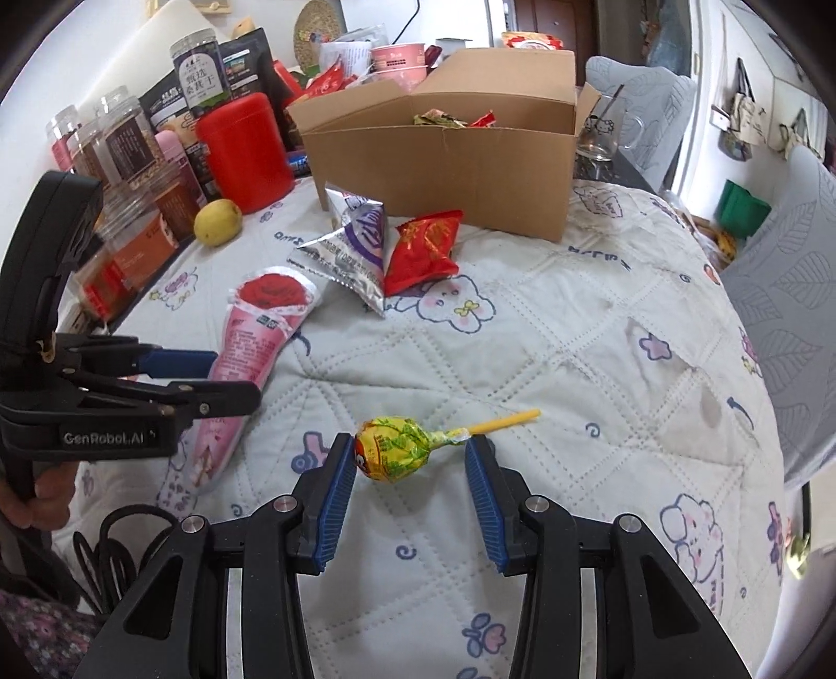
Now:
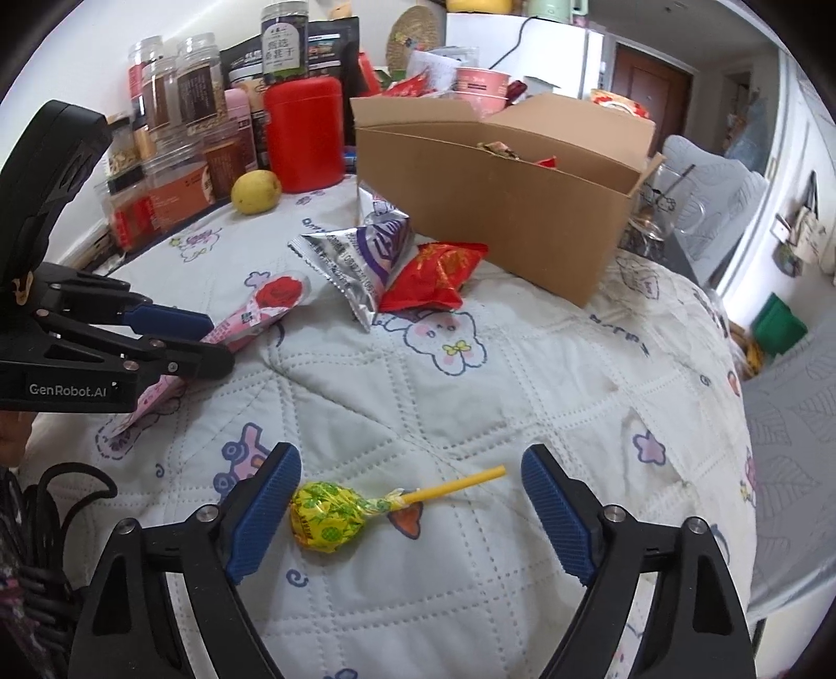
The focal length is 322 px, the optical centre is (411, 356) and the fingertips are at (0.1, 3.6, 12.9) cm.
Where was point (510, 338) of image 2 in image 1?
[508, 286]
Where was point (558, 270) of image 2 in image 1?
[529, 215]
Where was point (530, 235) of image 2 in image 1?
[496, 191]
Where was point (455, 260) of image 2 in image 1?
[438, 231]
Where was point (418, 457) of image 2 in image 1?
[474, 407]
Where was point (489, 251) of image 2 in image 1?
[464, 215]
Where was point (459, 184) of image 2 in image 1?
[418, 162]
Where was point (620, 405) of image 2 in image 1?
[619, 318]
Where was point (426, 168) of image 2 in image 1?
[380, 154]
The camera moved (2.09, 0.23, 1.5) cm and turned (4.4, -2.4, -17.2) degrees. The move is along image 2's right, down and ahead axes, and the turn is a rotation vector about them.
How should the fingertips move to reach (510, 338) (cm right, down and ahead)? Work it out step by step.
Same point in image 1: (508, 286)
Lens distortion: too large to triangulate
Estimated depth ~ 17.6 cm
Right of the camera ~ 5.6 cm
Down from the camera ~ -1.0 cm
From the fingertips = (right, down, depth) - fingertips = (5.6, -1.0, 17.6) - (0.1, 3.6, 12.9) = (5.5, -4.6, 4.7) cm
If I closed now, would that point be between the fingertips? no
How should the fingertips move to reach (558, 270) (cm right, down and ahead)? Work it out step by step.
Same point in image 1: (529, 215)
Lens distortion: too large to triangulate
Estimated depth ~ 19.8 cm
Right of the camera ~ 10.0 cm
Down from the camera ~ -5.9 cm
From the fingertips = (right, down, depth) - fingertips = (10.0, -5.9, 19.8) - (0.1, 3.6, 12.9) = (9.9, -9.5, 6.9) cm
If I closed now, would that point be between the fingertips? no
